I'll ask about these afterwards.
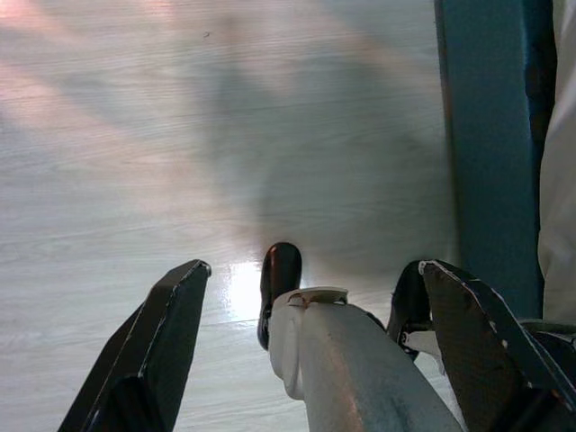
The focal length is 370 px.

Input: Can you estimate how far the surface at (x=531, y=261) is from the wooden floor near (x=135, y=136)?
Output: 635 millimeters.
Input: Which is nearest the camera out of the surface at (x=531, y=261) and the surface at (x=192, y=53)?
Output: The surface at (x=531, y=261).
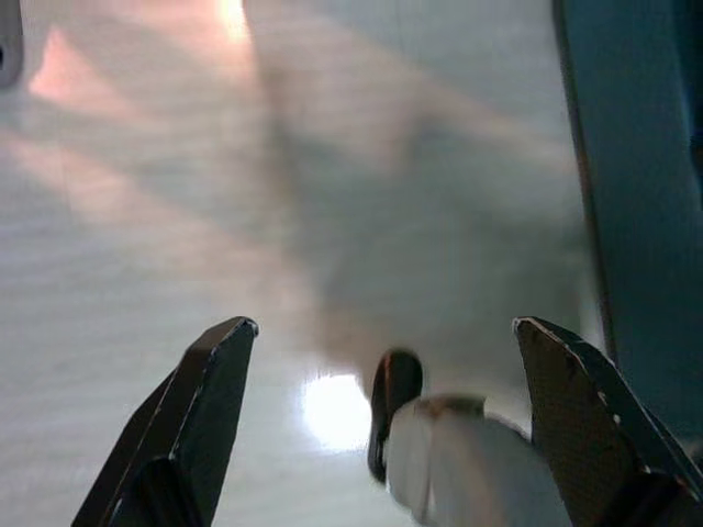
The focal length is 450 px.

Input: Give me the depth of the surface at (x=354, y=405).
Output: 627 millimeters.
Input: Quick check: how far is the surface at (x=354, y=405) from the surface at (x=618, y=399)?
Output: 582 millimeters.
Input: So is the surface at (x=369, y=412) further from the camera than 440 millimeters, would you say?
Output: Yep.
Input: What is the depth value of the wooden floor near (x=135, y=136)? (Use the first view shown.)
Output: 621 millimeters.
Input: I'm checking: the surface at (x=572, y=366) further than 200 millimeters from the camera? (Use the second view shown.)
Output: Nope.
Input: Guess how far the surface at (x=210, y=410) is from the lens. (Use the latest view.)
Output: 80 millimeters.
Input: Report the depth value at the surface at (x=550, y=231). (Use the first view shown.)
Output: 456 millimeters.
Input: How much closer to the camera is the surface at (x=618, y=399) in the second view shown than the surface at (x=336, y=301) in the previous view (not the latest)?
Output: 245 millimeters.
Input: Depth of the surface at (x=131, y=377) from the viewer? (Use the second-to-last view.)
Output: 66 millimeters.
